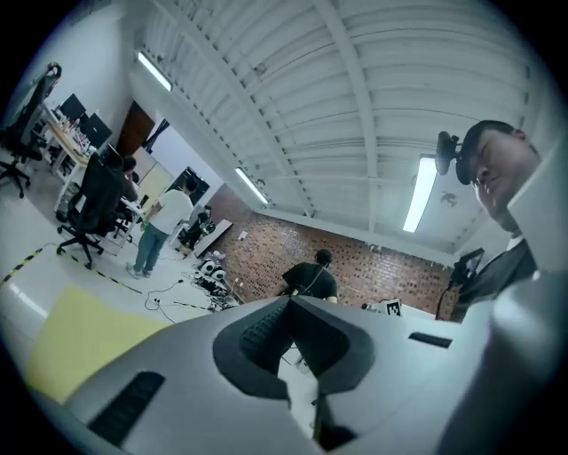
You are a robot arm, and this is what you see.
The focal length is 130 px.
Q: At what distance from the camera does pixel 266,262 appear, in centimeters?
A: The camera is 347.4 centimeters from pixel 266,262.
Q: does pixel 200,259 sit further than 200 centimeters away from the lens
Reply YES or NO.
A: YES.
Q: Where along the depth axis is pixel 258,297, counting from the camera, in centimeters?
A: 302.2 centimeters.
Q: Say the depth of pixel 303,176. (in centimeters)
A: Maybe 257.9 centimeters.
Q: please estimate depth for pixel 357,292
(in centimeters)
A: About 213.2 centimeters from the camera.
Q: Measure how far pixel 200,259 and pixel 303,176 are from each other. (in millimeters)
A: Somewhere around 4404 millimeters.
